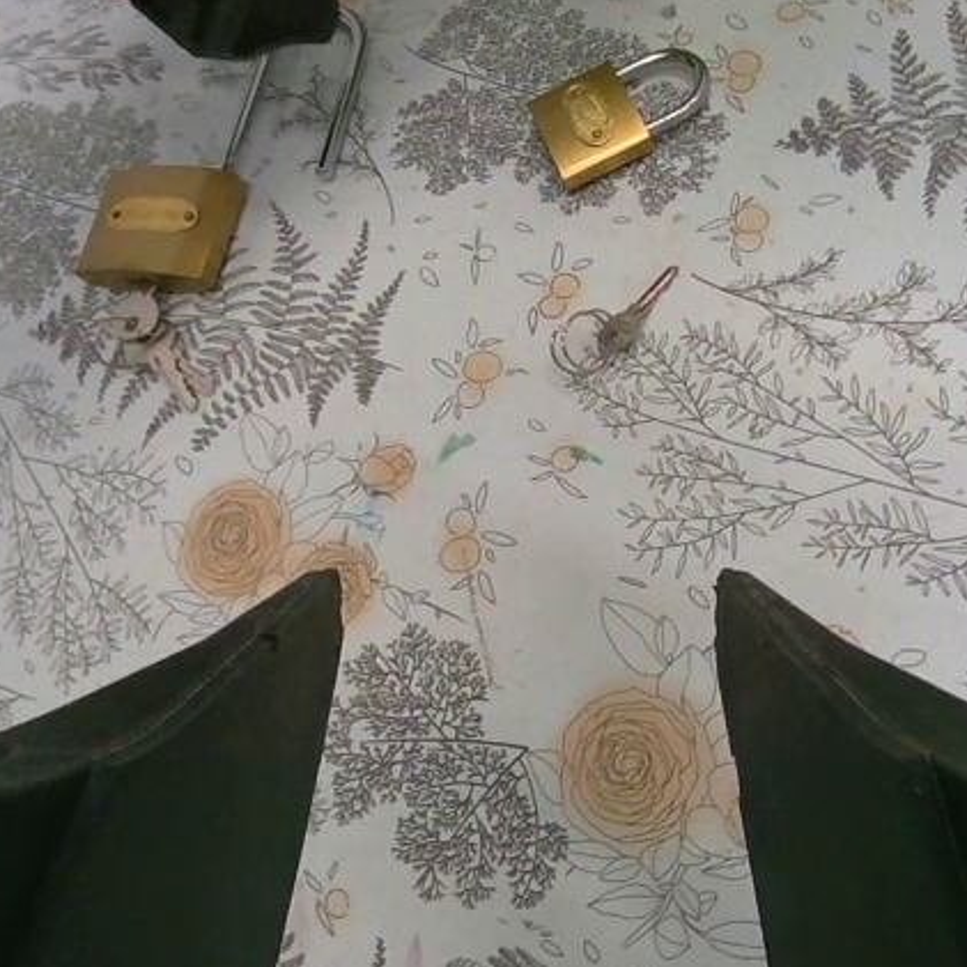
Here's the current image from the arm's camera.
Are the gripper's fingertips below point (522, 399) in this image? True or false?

true

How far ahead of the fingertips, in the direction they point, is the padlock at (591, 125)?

about 19.2 cm

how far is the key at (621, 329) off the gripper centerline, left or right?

right by 2.7 cm

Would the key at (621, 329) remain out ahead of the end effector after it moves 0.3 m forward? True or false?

false

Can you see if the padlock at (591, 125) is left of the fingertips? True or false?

false

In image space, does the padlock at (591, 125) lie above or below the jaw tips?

above

